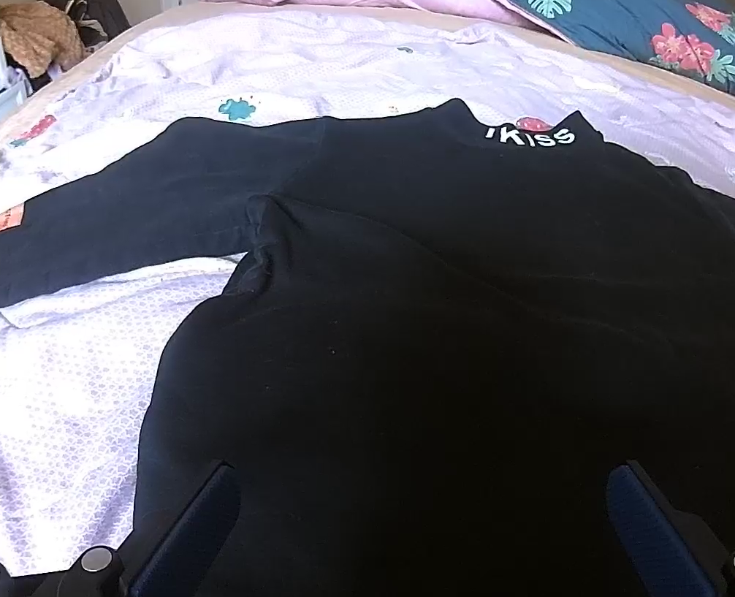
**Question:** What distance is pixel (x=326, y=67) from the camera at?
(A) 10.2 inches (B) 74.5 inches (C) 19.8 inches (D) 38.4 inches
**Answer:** (C)

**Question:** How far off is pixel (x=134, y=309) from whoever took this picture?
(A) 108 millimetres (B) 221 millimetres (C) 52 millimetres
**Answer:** (B)

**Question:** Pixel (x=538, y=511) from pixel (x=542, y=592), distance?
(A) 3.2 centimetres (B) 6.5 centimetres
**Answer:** (A)

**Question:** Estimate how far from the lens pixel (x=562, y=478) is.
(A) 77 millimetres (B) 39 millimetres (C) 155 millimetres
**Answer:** (C)

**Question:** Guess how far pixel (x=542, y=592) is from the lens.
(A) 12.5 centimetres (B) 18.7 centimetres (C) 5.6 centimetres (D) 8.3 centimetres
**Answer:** (A)

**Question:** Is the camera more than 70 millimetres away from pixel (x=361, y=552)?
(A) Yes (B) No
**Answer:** (A)

